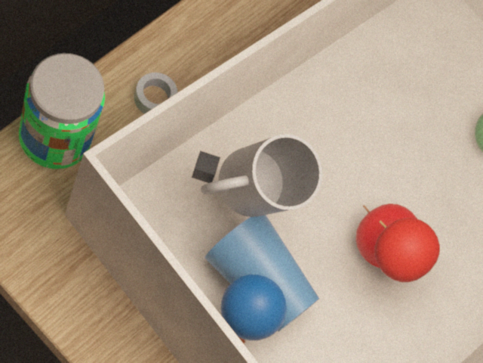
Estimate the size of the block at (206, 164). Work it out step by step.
Physical span ≈ 2.7 cm
Endpoints: (201, 180), (210, 154)
Apparent span = √((210 - 201)² + (180 - 154)²) = 28 px
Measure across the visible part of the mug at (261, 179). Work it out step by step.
Physical span ≈ 7.1 cm
Endpoints: (250, 145), (272, 212)
Apparent span = √((272 - 250)² + (212 - 145)²) = 71 px
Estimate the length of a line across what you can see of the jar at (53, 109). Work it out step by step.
Physical span ≈ 7.7 cm
Endpoints: (23, 103), (99, 118)
Apparent span = √((99 - 23)² + (118 - 103)²) = 77 px
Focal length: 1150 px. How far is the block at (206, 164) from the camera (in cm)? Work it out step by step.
Distance = focal length · physical span / apparent span = 1150 · 2.7 / 28 = 110.9 cm
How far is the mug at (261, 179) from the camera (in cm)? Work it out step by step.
Distance = focal length · physical span / apparent span = 1150 · 7.1 / 71 = 115.0 cm
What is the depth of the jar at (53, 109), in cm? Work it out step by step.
Distance = focal length · physical span / apparent span = 1150 · 7.7 / 77 = 115.0 cm
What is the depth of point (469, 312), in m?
1.31
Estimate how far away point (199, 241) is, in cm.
126.5
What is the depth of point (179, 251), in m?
1.25
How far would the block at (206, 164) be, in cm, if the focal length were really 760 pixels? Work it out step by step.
Distance = focal length · physical span / apparent span = 760 · 2.7 / 28 = 73.3 cm
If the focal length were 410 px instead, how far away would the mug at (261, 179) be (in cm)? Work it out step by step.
Distance = focal length · physical span / apparent span = 410 · 7.1 / 71 = 41.0 cm
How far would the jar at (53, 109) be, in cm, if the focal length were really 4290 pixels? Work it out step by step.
Distance = focal length · physical span / apparent span = 4290 · 7.7 / 77 = 429.0 cm
